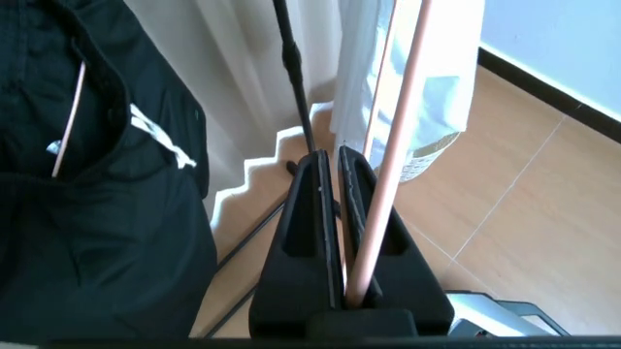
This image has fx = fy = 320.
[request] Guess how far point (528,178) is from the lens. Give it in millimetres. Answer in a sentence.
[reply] Point (528,178) lies at roughly 1260 millimetres from the camera.
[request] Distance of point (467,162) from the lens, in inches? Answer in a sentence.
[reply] From the lens, point (467,162) is about 52.0 inches away.
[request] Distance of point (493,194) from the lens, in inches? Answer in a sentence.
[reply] Point (493,194) has a depth from the camera of 49.4 inches.
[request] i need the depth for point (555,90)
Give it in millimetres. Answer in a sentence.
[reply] Point (555,90) lies at roughly 1327 millimetres from the camera.
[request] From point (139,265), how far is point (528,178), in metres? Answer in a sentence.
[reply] The Euclidean distance from point (139,265) to point (528,178) measures 1.393 metres.
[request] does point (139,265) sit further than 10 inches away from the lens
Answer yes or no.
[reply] Yes.
